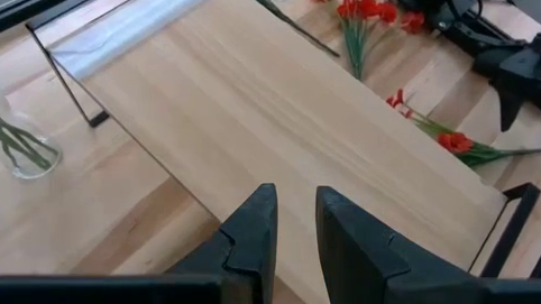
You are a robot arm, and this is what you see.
**Question:** How far away from the viewer does the spot at pixel 296,233 sit?
A. 17 cm
B. 29 cm
C. 91 cm
D. 52 cm
**Answer:** B

**Question:** Quick check: how far is the spot at pixel 383,155 from the spot at pixel 296,233?
A. 19 cm
B. 4 cm
C. 7 cm
D. 11 cm
**Answer:** D

**Question:** how far away is the spot at pixel 179,43 from the camera in this shot
A. 17 cm
B. 35 cm
**Answer:** B

**Question:** The spot at pixel 452,57 or the spot at pixel 37,206, which one's closer?
A. the spot at pixel 452,57
B. the spot at pixel 37,206
**Answer:** B

**Question:** For the log: distance between the spot at pixel 179,43 and the spot at pixel 452,57?
A. 208 cm
B. 47 cm
C. 78 cm
D. 127 cm
**Answer:** B

**Question:** Find the distance between the spot at pixel 27,240 and the camera.
A. 59 cm
B. 39 cm
C. 26 cm
D. 88 cm
**Answer:** B

